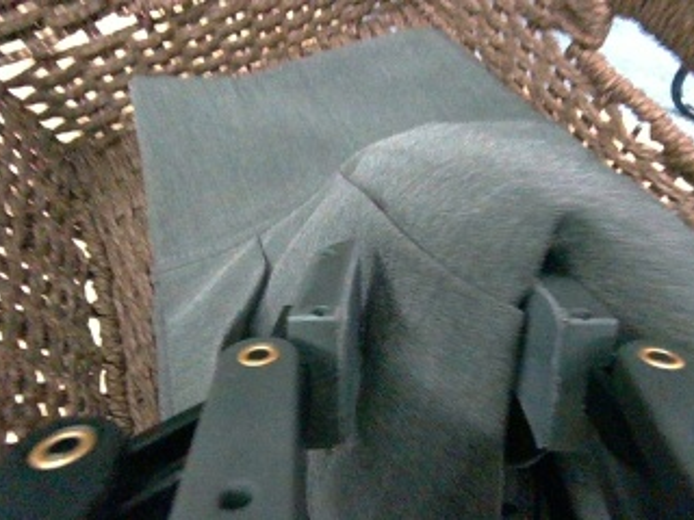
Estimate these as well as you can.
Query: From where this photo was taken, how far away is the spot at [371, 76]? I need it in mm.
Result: 268 millimeters
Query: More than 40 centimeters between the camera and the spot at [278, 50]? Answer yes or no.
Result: no
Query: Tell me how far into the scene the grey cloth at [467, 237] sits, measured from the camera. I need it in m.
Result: 0.091 meters
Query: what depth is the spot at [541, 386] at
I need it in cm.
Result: 7.8 centimeters
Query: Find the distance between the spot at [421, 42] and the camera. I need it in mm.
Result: 279 millimeters
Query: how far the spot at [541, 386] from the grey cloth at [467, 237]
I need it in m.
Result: 0.031 meters
